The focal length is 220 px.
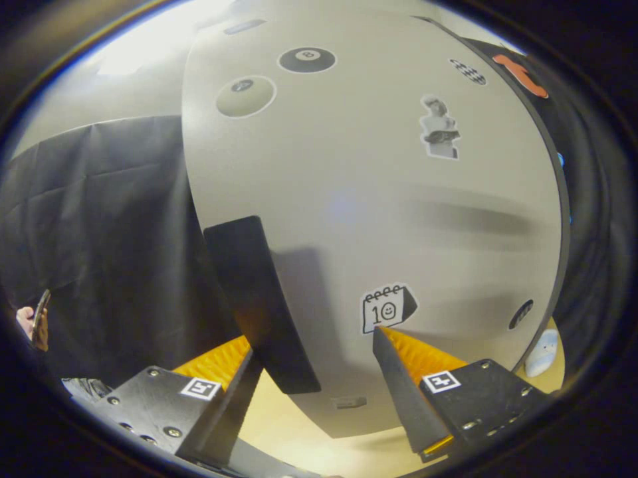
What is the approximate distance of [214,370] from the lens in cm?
8.4

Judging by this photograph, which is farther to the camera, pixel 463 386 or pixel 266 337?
pixel 266 337

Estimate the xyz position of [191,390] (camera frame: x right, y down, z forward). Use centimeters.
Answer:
(-5.4, 7.3, 5.8)

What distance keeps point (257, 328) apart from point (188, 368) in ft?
0.165

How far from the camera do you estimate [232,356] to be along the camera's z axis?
0.101 metres

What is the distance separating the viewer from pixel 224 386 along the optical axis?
7.2 cm

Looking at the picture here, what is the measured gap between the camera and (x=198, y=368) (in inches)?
3.24

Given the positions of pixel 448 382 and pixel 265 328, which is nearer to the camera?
pixel 448 382

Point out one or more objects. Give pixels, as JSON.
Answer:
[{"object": "calendar sticker", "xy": [385, 309]}, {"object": "pale cabinet door", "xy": [366, 200]}, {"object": "billiard-ball sticker", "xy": [308, 60]}, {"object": "figure sticker", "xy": [440, 130]}, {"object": "light wooden desk", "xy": [300, 439]}]

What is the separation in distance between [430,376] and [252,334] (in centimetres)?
9.9

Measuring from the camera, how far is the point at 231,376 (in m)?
0.082

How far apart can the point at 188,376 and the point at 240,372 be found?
1.14 inches

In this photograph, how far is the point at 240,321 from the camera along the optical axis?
0.110 m

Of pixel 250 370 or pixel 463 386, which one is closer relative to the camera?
pixel 463 386

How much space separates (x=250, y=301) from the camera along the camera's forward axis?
10.8 centimetres

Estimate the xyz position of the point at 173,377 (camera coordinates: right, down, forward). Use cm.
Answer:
(-6.8, 7.3, 6.3)

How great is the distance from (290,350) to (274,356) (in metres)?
0.013

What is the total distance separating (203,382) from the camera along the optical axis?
6.6cm
